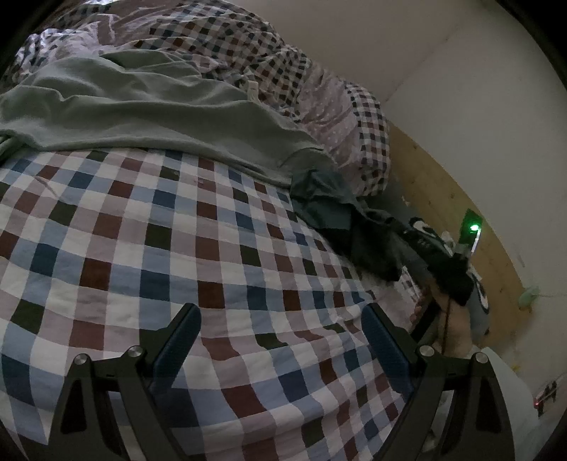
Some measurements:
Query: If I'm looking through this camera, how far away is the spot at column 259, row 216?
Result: 29.0 cm.
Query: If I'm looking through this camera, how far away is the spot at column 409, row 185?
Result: 93.1 cm.
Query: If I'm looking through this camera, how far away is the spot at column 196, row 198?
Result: 23.3 cm.
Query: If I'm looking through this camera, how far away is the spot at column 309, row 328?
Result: 23.4 cm.
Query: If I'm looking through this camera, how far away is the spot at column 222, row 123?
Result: 33.0 cm.
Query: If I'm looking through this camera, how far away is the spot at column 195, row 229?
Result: 20.7 cm.
